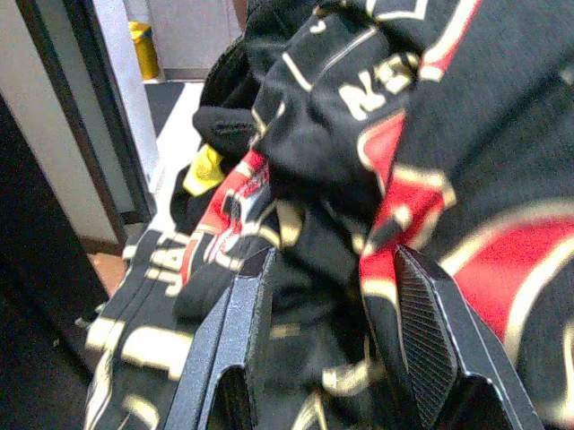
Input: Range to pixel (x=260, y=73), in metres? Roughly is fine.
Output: From the viewpoint of this photo, pixel (x=260, y=73) is 0.20 m away.
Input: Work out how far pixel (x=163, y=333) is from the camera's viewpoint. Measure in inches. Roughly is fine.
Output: From where the picture was taken, pixel (x=163, y=333) is about 5 in away.
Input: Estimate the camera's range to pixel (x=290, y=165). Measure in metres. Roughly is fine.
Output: Pixel (x=290, y=165) sits 0.13 m from the camera.
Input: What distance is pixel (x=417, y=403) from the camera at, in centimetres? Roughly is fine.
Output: The depth of pixel (x=417, y=403) is 8 cm.
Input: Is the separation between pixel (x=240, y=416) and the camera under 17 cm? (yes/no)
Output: yes
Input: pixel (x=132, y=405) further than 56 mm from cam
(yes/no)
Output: yes
